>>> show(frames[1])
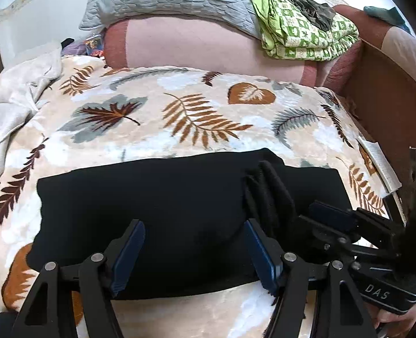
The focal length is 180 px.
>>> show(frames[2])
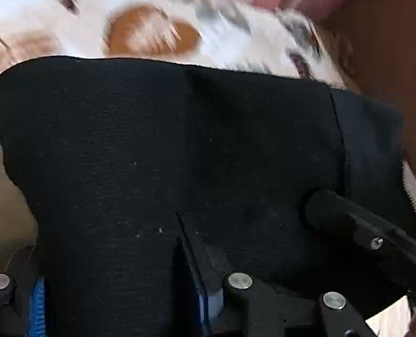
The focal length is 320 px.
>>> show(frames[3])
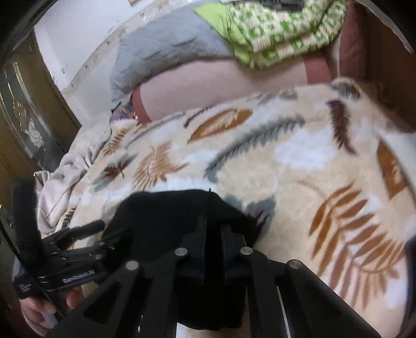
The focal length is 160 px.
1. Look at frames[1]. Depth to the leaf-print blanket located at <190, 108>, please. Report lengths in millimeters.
316 mm
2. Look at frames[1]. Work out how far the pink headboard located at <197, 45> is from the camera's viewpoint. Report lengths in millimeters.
455 mm
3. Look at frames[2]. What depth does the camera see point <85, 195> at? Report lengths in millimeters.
87 mm
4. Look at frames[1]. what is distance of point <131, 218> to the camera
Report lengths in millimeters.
149 mm
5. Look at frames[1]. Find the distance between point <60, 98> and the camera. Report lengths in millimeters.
277 mm
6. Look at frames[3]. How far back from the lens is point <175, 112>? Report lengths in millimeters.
572 mm
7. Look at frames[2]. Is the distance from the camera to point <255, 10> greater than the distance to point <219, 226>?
yep
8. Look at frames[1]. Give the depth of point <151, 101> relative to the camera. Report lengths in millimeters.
314 mm
